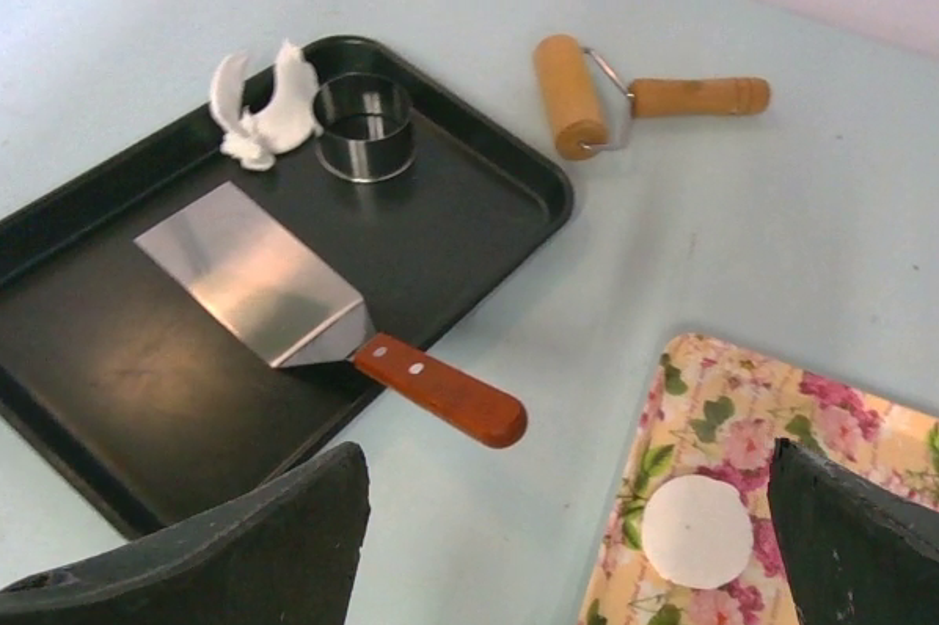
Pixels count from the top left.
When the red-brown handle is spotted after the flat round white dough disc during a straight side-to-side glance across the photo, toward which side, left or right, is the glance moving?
left
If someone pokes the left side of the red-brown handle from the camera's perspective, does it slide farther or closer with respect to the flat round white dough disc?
closer
